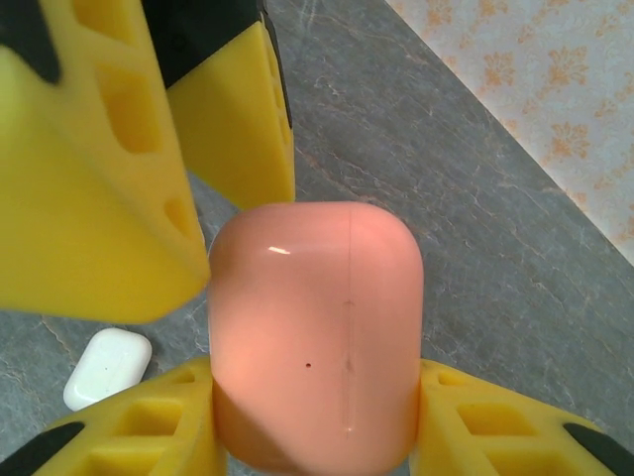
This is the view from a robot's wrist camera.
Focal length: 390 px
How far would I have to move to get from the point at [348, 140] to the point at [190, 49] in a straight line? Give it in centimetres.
37.0 cm
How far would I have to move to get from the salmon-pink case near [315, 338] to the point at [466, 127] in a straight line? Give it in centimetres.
53.6 cm
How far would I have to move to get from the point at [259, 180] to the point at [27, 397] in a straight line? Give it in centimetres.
26.1 cm
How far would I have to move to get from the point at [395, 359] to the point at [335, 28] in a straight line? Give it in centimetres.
59.9 cm
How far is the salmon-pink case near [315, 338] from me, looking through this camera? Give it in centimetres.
7.2 cm
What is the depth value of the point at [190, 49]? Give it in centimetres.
10.8 cm
